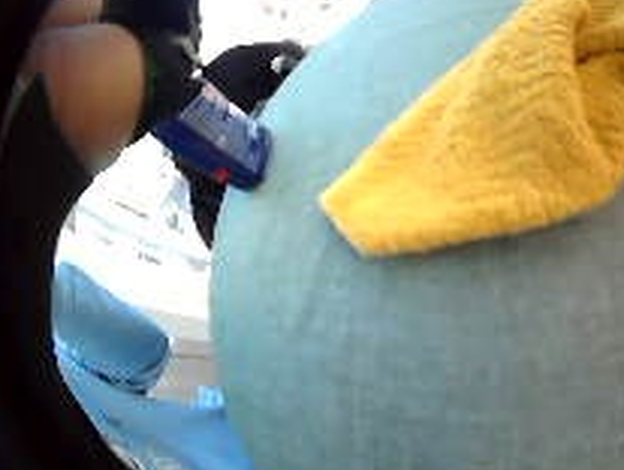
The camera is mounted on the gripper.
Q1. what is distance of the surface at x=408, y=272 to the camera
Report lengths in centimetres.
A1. 12.3

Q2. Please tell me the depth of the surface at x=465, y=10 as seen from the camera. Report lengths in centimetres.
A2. 14.1

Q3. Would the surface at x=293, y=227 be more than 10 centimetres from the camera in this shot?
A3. yes

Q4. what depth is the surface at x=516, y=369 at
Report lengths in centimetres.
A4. 7.1

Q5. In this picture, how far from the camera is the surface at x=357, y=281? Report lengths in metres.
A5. 0.143

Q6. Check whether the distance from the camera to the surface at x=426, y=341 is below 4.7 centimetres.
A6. no

